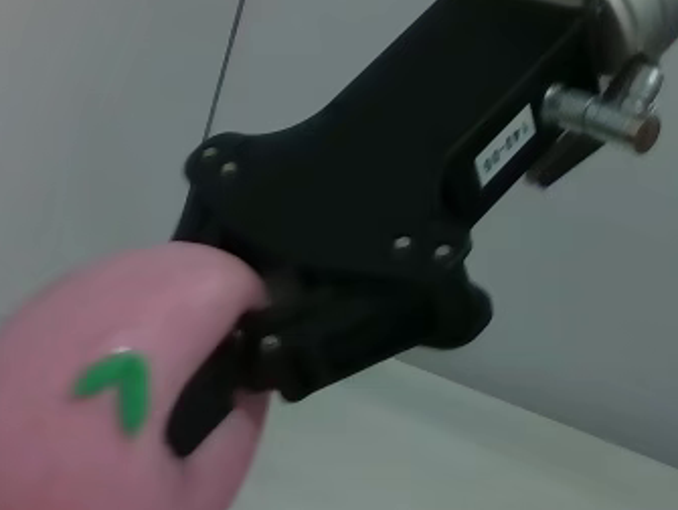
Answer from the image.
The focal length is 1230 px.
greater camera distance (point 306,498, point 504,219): point 504,219
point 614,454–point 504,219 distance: 170 mm
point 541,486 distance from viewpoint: 681 mm
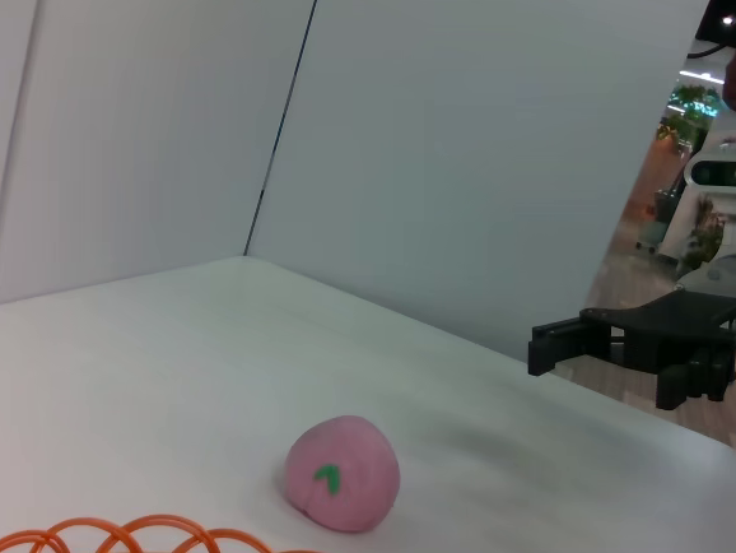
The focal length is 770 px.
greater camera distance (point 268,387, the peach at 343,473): point 268,387
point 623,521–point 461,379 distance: 215 mm
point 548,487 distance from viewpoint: 551 mm
